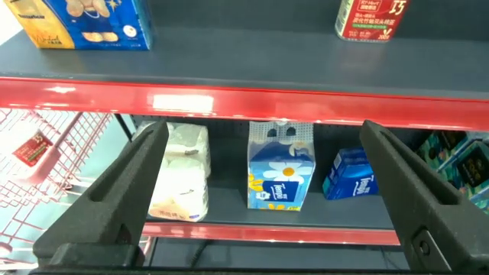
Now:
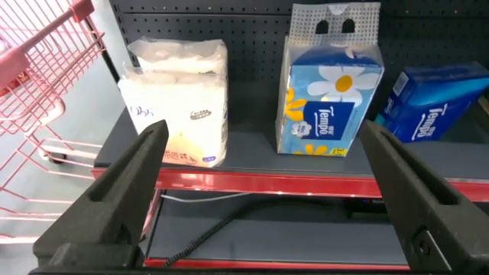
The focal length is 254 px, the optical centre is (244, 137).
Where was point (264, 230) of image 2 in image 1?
[246, 254]
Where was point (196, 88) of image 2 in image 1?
[183, 173]
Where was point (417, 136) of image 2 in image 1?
[357, 193]
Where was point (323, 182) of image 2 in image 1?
[281, 233]
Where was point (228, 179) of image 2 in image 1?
[208, 230]
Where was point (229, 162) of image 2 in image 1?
[210, 217]
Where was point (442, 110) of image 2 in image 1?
[371, 178]
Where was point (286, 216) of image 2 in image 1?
hidden
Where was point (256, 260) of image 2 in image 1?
out of view
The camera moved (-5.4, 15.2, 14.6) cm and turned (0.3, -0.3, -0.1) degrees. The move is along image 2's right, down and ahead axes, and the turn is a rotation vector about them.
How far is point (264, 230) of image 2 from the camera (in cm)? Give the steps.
Same point in image 1: (246, 254)
Lens distortion: small
With the camera's turn undone = (246, 254) rotated by (-0.3, 0.3, 0.1) degrees = (247, 256)
Disparity in y = 256 - 230 = 26 px
Pixels from centre = 256 - 137 = 119 px
Depth = (focal length * move down - pixels from centre * move ahead) / disparity = (254 * 15.2 - 119 * 14.6) / 26 = (3860.8 - 1737.4) / 26 = 2123.4 / 26 = 81.7 cm
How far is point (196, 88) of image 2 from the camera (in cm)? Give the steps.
Same point in image 1: (183, 173)
Lens distortion: small
With the camera's turn undone = (183, 173) rotated by (-0.3, 0.3, 0.1) degrees = (184, 174)
Disparity in y = 174 - 88 = 86 px
Pixels from centre = 174 - 137 = 37 px
Depth = (focal length * move down - pixels from centre * move ahead) / disparity = (254 * 15.2 - 37 * 14.6) / 86 = (3860.8 - 540.2) / 86 = 3320.6 / 86 = 38.6 cm
